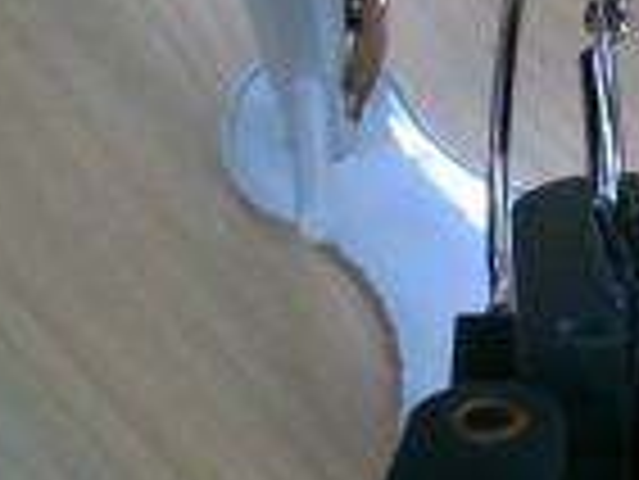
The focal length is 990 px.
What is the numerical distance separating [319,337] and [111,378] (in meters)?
0.061

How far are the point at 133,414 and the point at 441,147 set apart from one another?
0.120 meters

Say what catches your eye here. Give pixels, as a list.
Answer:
- ring (546, 24)

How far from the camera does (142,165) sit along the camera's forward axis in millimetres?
317

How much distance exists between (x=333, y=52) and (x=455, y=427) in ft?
0.502

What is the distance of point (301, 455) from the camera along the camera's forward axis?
29.8 cm

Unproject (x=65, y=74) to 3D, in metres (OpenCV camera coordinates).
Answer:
(-0.076, -0.052, 0.324)

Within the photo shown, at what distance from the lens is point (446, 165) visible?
29.9 cm

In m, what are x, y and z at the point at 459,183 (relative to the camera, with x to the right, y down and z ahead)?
(0.043, -0.017, 0.297)

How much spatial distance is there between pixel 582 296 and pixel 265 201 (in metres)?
0.216

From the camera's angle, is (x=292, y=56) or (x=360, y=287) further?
(x=360, y=287)

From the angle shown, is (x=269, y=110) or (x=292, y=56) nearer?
(x=292, y=56)

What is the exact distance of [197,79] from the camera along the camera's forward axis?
32.1 centimetres

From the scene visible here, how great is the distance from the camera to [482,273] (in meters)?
0.290

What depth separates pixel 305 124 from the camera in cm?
24.6

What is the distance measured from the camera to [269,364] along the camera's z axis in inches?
11.94

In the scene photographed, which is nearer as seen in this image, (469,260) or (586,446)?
(586,446)

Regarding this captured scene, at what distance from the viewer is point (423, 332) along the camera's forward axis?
0.287 m
